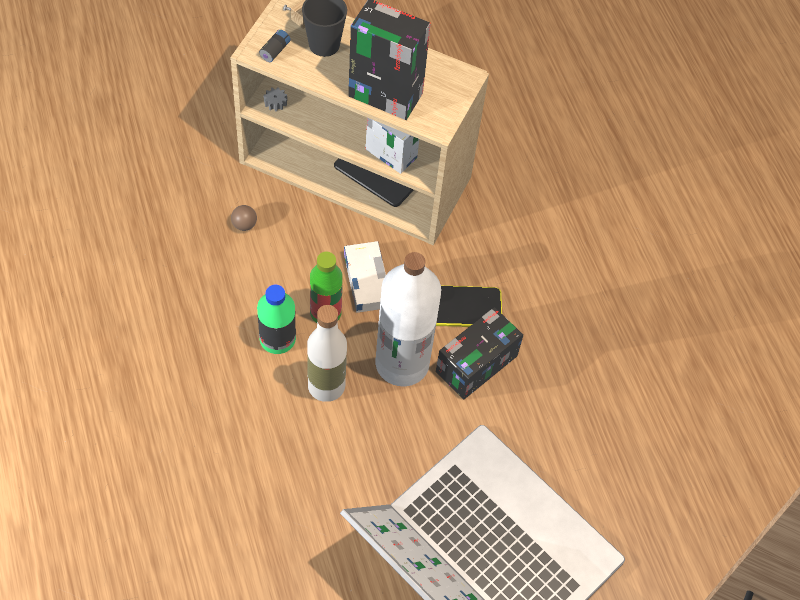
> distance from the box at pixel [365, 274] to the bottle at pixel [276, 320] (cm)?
21 cm
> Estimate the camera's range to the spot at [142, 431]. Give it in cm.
204 cm
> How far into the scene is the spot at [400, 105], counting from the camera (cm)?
200 cm
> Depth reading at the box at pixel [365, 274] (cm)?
218 cm
